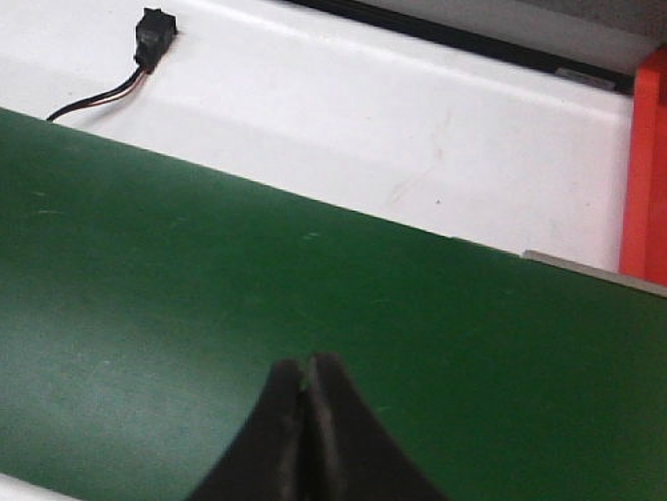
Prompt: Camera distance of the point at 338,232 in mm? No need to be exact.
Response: 295 mm.

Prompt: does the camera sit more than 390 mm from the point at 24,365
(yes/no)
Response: No.

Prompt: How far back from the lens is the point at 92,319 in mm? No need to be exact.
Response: 270 mm.

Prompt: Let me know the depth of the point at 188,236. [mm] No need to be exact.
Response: 289 mm.

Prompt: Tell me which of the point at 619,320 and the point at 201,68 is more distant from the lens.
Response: The point at 201,68.

